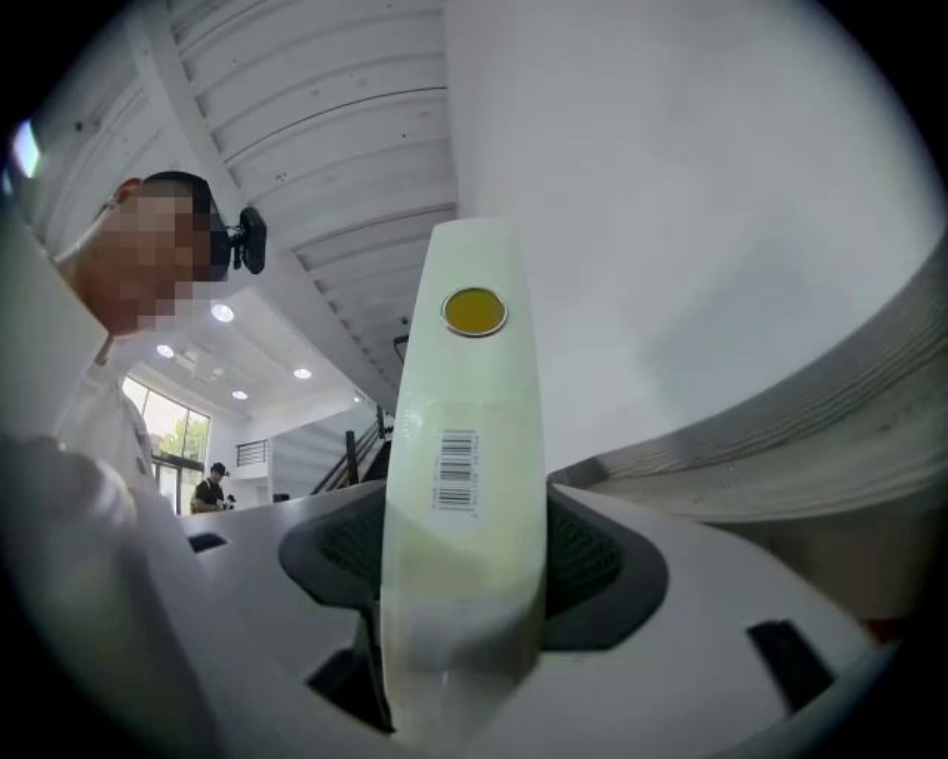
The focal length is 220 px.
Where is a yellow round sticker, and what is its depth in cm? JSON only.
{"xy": [474, 312], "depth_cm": 10.1}
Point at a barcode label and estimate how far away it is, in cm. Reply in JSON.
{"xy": [458, 472], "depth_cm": 7.7}
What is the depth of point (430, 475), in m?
0.077
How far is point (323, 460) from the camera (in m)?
3.380
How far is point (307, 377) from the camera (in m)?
6.684
